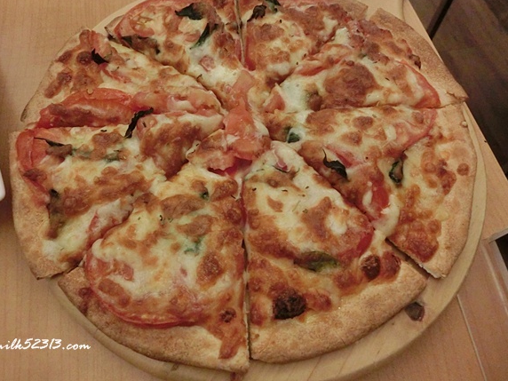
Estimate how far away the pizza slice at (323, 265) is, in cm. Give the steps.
Edge pixels: (281, 142), (281, 362)
Real span ≈ 13.1 cm
Span in the image = 362 - 142 = 220 px
Focal length ≈ 390 px
Distance = focal length × real span / span in the image = 390 × 13.1 / 220 = 23.2 cm
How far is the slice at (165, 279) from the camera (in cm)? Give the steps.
Edge pixels: (188, 163), (188, 364)
Real span ≈ 12.0 cm
Span in the image = 364 - 163 = 201 px
Distance = focal length × real span / span in the image = 390 × 12.0 / 201 = 23.3 cm
